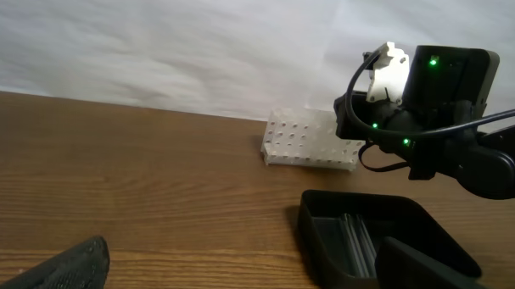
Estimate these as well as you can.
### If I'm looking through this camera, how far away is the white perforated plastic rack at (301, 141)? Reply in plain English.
Somewhere near 49.7 centimetres.

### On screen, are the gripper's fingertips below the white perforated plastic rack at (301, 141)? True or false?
True.

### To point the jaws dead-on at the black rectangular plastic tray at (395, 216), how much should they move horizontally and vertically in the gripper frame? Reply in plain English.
It's 21.4 centimetres to the right and 19.2 centimetres down.

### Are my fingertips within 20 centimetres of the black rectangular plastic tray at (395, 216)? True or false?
false

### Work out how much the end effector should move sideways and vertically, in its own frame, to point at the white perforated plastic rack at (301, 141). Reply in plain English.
In the gripper's frame, pointing the fingers straight at the white perforated plastic rack at (301, 141) calls for a shift of 8.6 centimetres to the right and 13.1 centimetres down.

